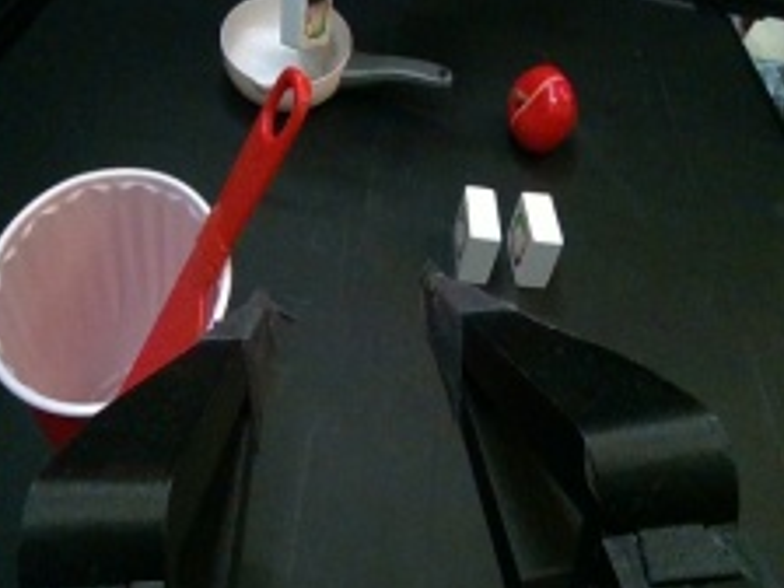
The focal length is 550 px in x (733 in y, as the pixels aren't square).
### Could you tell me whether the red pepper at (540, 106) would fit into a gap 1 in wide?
nope

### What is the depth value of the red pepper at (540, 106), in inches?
18.0 in.

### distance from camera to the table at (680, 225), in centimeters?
It's roughly 45.0 cm from the lens.

